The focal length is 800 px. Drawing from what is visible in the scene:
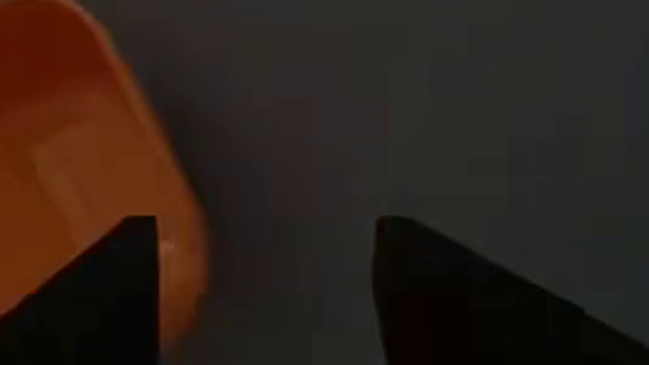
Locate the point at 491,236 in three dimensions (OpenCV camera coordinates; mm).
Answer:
(48, 15, 247)

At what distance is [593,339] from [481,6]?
192mm

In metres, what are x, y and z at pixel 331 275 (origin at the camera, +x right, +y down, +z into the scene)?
(0.001, 0.028, 0.249)

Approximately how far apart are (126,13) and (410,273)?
19.7cm

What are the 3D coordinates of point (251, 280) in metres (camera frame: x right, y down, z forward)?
(-0.024, 0.030, 0.251)

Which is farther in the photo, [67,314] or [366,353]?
[366,353]

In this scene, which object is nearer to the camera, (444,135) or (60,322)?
(60,322)

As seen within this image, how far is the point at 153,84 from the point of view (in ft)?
0.851

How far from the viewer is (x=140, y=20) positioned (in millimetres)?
262

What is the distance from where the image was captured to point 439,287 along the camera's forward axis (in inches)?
3.41

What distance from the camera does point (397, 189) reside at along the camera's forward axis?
0.250m

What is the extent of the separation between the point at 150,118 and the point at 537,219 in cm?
11.9

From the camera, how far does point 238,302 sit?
0.250 metres

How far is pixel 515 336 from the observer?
2.94 inches

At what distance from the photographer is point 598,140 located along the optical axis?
0.247m

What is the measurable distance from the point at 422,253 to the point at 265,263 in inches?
6.28

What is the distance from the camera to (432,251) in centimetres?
9.7

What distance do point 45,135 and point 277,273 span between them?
9.0 centimetres

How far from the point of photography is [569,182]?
0.246 m

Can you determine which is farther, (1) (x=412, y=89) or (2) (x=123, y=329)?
(1) (x=412, y=89)

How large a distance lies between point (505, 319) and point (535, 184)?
0.175 metres
